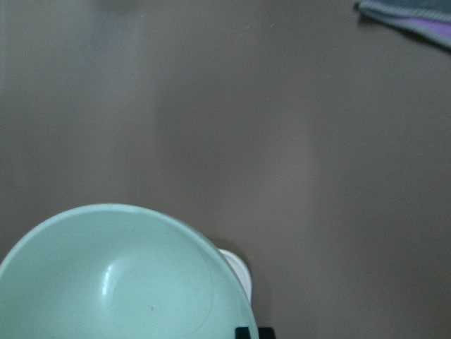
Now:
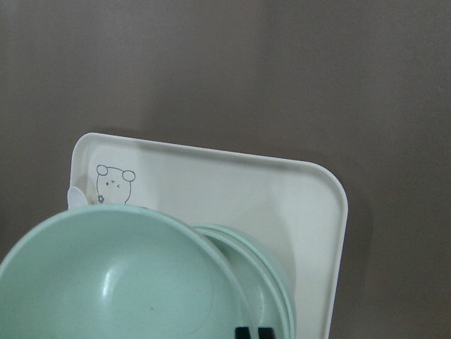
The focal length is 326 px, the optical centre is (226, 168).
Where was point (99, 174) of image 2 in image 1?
hidden
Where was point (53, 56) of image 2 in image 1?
[32, 154]
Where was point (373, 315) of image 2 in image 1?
out of view
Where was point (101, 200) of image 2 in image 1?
hidden
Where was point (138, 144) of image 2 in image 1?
hidden
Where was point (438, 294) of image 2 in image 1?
out of view
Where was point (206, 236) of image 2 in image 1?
hidden
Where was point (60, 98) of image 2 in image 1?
[39, 188]
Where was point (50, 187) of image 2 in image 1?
hidden
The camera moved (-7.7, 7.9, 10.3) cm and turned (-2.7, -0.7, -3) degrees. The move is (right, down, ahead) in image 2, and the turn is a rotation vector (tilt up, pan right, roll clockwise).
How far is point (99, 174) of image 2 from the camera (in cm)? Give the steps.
Match in image 1: hidden, so can't triangulate
Estimated depth ≈ 37.3 cm
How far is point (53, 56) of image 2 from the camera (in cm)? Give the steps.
Match in image 1: (32, 154)
Lens distortion: small
Corrected for the turn = (32, 154) rotated by (2.7, 0.7, 3) degrees = (38, 129)
Shift in y = 129 − 56 = 73 px
Pixels from centre = 129 − 168 = -39 px
Depth = (focal length × move down − pixels from centre × move ahead) / shift = (326 × 7.9 − (-39) × 10.3) / 73 = (2575.4 − (-401.7)) / 73 = 2977.1 / 73 = 40.8 cm
